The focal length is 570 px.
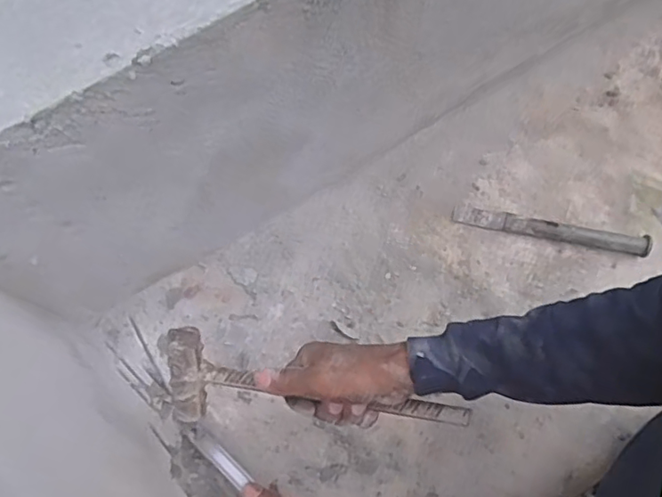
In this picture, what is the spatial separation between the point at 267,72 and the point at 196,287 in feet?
0.996

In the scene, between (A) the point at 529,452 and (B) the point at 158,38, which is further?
(A) the point at 529,452

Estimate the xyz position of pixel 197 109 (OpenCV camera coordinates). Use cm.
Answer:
(-10.5, -11.1, 46.6)

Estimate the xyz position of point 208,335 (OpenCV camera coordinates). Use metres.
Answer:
(-0.141, 0.101, 0.679)

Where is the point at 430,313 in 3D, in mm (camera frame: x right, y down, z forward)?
(121, 78, 691)

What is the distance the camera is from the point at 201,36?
0.404 m

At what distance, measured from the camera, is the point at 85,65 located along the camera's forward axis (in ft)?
1.283

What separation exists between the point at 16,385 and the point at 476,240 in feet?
1.675

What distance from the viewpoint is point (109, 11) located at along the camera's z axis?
40.4cm

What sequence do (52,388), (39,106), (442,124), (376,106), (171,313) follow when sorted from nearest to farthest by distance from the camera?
(39,106), (52,388), (376,106), (171,313), (442,124)

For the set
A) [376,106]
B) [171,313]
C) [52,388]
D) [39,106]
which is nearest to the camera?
[39,106]

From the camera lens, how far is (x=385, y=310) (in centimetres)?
69.6

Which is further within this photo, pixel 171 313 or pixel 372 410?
pixel 171 313

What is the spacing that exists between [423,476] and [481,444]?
7.6 centimetres

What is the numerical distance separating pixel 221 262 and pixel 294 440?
0.225 metres

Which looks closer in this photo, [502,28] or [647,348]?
[647,348]

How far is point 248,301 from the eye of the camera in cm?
69.2

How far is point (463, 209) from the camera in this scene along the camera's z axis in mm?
727

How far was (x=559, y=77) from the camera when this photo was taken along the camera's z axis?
760mm

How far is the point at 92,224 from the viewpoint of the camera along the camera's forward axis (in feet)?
1.675

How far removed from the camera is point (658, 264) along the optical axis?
68.6 cm

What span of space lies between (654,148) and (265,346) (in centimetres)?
57.2

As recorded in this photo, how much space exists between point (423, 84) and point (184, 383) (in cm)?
39.9
